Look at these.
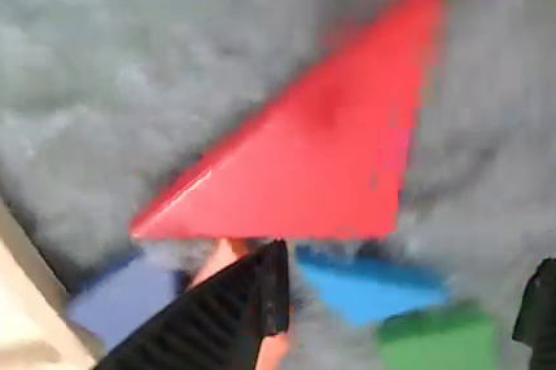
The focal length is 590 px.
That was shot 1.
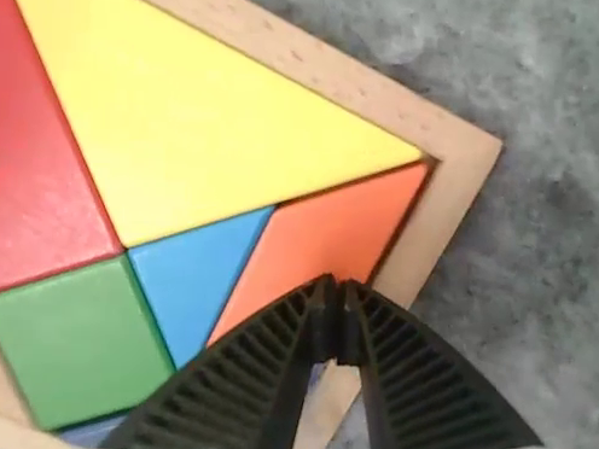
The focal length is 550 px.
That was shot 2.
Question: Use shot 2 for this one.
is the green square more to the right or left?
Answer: left

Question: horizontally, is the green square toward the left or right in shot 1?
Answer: right

